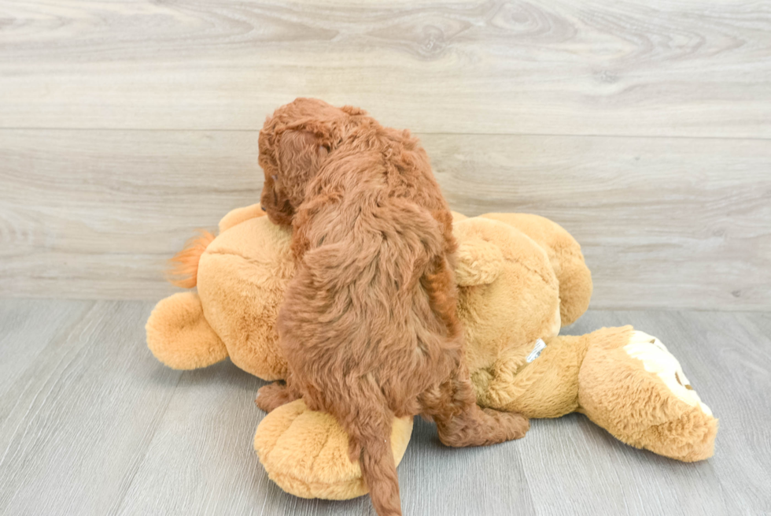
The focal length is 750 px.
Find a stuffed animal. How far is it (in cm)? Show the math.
Pixel: (496, 331)
Edges: (150, 315), (681, 370)
Size in pixels = √((681 - 150)² + (370 - 315)²) = 534 px
Physical size ≈ 50.0 cm
Depth = focal length · physical size / size in pixels = 750 · 50.0 / 534 = 70.2 cm
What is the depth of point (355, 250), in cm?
57.0
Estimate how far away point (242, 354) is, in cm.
73.5
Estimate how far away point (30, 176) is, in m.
0.875
